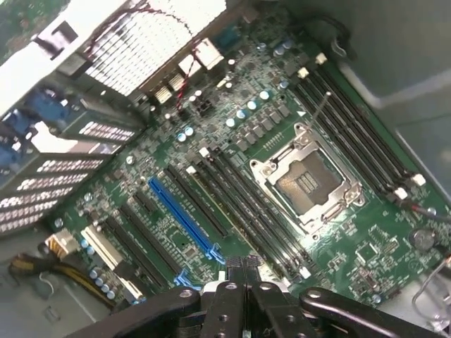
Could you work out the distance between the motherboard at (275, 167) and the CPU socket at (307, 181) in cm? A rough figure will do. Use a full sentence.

Going straight from the motherboard at (275, 167) to the CPU socket at (307, 181) covers 3 centimeters.

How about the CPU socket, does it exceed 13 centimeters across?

no

